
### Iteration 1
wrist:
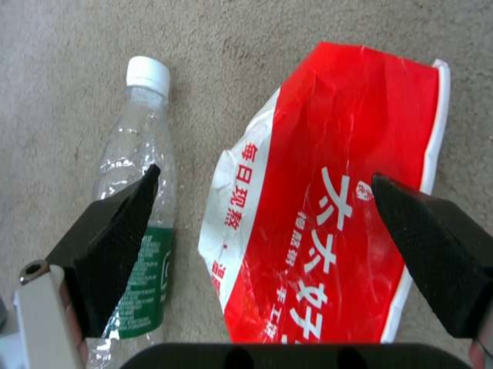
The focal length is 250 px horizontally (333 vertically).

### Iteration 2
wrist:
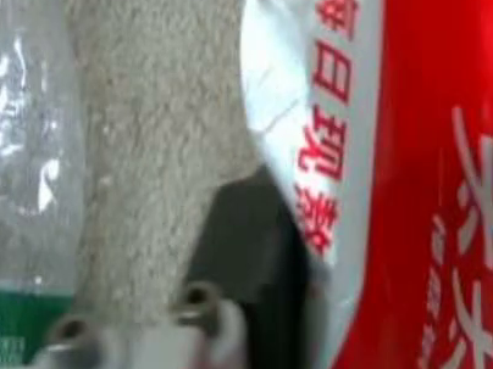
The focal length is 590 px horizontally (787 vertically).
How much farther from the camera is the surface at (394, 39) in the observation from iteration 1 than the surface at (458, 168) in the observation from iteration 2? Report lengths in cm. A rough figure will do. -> 3 cm.
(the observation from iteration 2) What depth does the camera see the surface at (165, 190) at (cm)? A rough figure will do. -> 16 cm.
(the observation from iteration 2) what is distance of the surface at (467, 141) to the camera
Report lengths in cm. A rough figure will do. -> 11 cm.
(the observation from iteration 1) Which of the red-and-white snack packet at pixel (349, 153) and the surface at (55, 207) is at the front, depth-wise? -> The red-and-white snack packet at pixel (349, 153).
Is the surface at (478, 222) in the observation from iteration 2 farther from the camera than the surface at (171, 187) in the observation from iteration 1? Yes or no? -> No.
